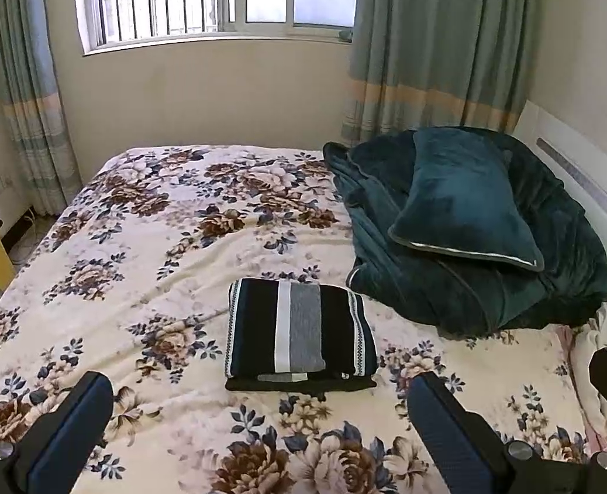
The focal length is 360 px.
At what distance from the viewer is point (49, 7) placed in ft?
3.869

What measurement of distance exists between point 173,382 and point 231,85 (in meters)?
1.361

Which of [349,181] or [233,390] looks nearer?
[233,390]

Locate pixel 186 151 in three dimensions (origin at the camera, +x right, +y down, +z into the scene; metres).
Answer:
(-0.499, -0.419, 1.463)

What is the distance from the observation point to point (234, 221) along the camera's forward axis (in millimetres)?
1085

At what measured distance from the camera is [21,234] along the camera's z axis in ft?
5.547

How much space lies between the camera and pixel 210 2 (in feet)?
4.858

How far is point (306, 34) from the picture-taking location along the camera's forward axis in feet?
4.806

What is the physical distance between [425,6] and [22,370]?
1877mm

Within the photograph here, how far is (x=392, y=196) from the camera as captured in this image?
3.461ft

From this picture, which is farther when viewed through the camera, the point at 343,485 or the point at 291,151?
the point at 291,151

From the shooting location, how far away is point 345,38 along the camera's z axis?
1.448 m

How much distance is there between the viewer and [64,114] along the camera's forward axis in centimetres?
156.6

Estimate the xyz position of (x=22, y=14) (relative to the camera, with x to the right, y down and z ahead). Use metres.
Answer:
(-1.288, -1.176, 1.049)

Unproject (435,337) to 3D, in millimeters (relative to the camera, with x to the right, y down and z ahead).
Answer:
(334, 217, 831)

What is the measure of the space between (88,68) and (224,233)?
128.5cm

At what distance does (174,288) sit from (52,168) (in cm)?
144.5

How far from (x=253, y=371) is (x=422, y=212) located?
55.5cm

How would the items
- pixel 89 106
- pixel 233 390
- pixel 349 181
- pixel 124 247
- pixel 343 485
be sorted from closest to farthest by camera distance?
1. pixel 343 485
2. pixel 233 390
3. pixel 124 247
4. pixel 349 181
5. pixel 89 106

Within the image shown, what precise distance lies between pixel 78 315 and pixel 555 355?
1.284 metres

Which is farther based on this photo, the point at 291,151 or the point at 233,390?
the point at 291,151

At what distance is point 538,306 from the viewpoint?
2.756 ft

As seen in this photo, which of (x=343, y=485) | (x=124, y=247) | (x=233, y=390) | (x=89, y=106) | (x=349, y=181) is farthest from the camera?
(x=89, y=106)
